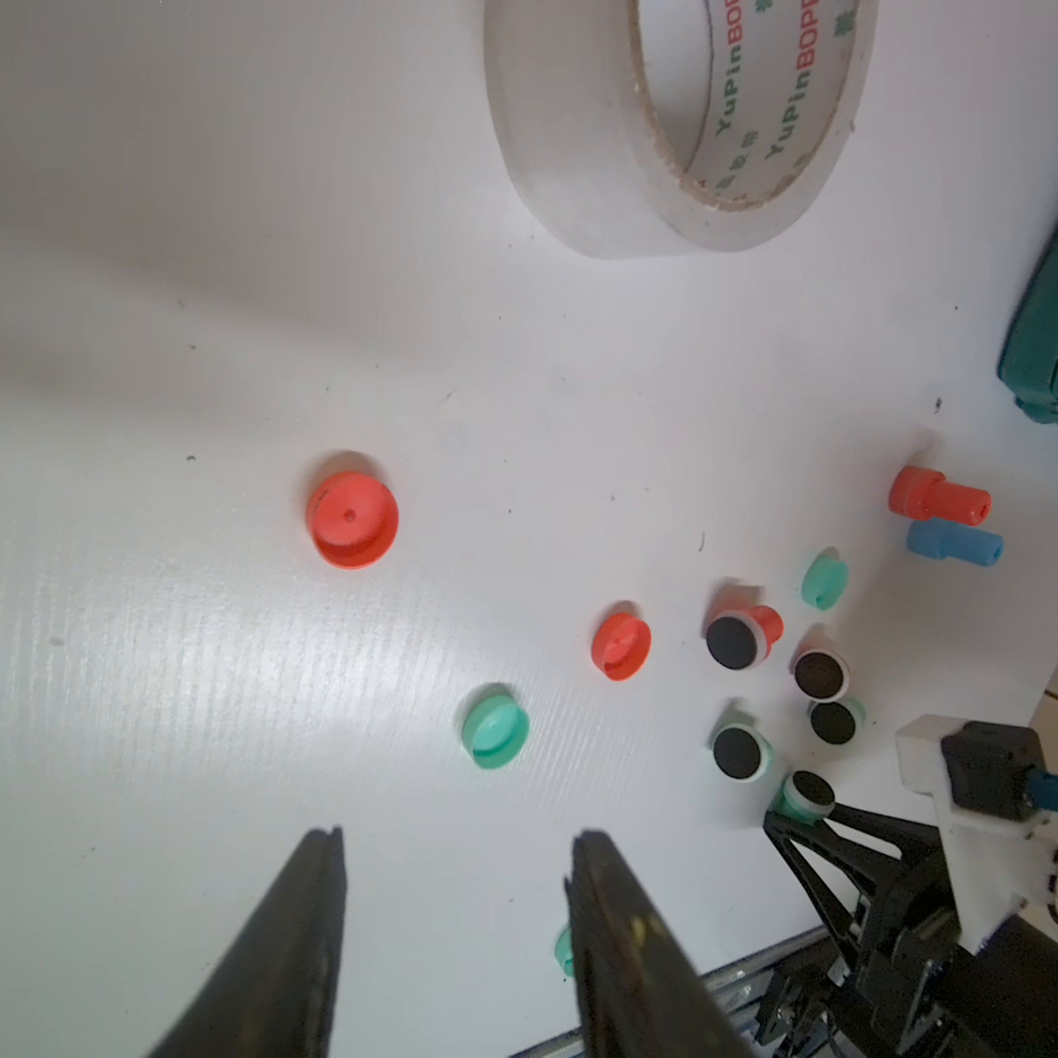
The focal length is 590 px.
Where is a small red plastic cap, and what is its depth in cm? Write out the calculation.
Position in the image: (352, 504)
Opposite edges: (335, 475), (372, 563)
Apparent size = √((372 − 335)² + (563 − 475)²) = 95 px
True size ≈ 2.7 cm
Depth = focal length × true size / apparent size = 590 × 2.7 / 95 = 16.8 cm
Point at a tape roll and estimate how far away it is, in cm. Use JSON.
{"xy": [704, 71], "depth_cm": 19.0}
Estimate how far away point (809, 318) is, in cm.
25.0
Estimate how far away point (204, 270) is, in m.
0.141
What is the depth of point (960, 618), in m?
0.420
